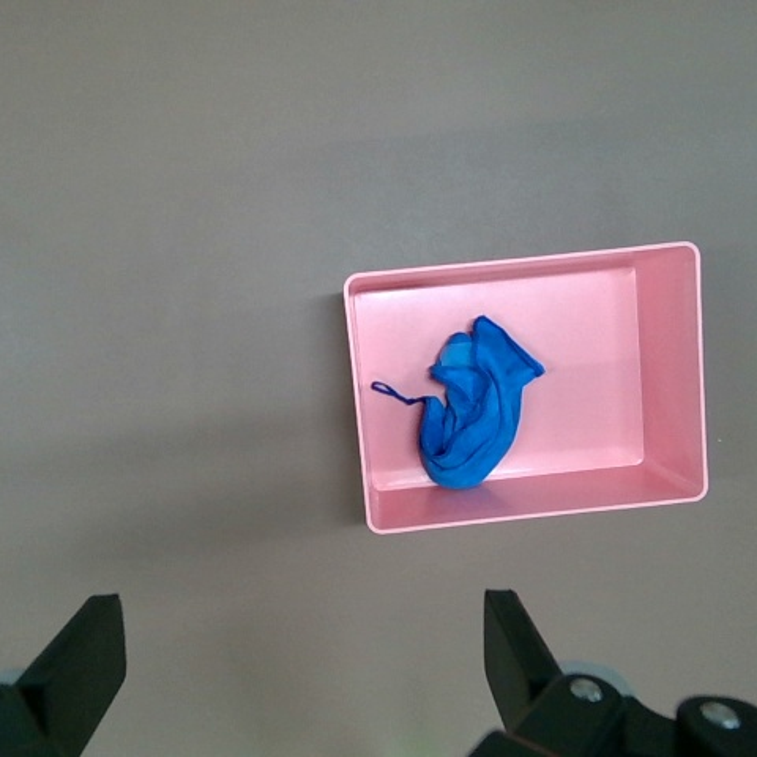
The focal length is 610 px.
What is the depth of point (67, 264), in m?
0.642
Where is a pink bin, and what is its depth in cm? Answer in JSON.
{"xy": [612, 426], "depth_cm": 66.3}
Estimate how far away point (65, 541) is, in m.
0.680
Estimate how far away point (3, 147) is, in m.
0.627
